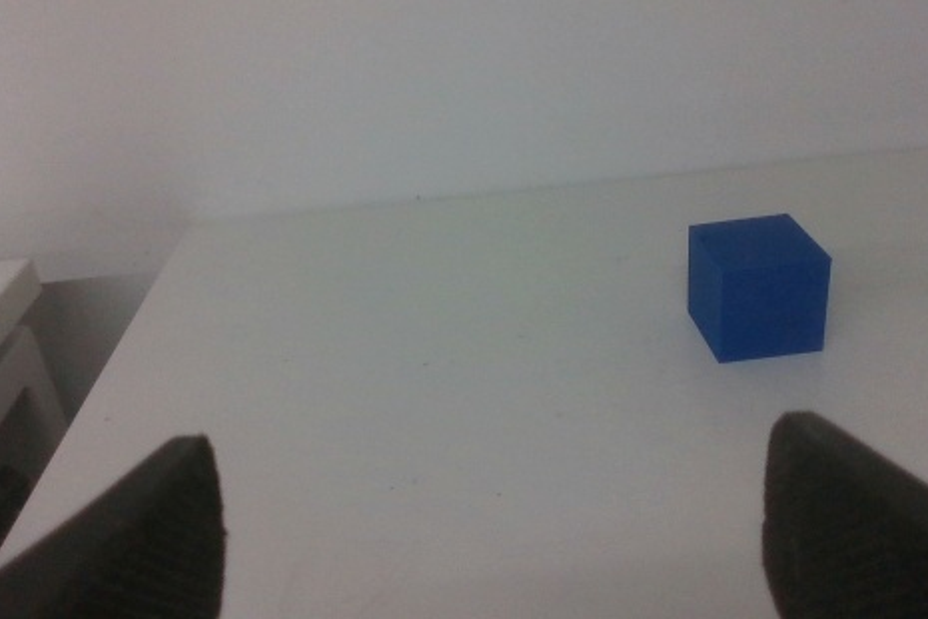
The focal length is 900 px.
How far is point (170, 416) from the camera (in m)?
0.45
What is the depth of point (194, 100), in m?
0.62
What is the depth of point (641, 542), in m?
0.34
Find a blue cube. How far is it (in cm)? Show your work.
Location: (757, 260)
Opposite edges: (689, 296), (830, 278)
Apparent size = √((830 − 689)² + (296 − 278)²) = 142 px
Actual size ≈ 6.9 cm
Distance = focal length × actual size / apparent size = 900 × 6.9 / 142 = 43.7 cm
